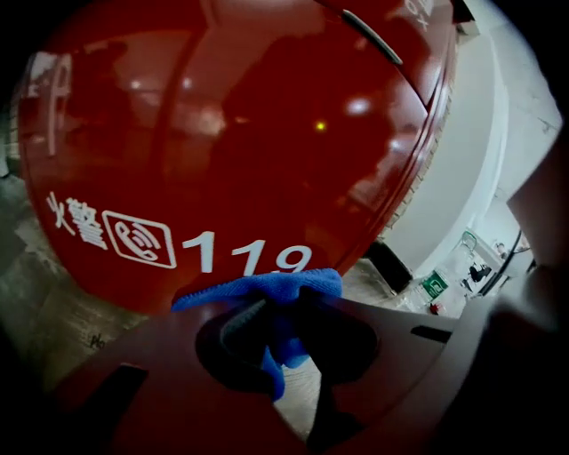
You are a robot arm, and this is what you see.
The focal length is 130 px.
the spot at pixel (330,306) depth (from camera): 0.07 metres.
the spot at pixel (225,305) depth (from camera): 0.07 metres.
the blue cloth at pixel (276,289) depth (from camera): 0.09 metres.
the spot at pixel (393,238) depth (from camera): 0.48 metres.
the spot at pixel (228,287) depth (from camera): 0.08 metres.
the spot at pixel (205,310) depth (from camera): 0.06 metres.
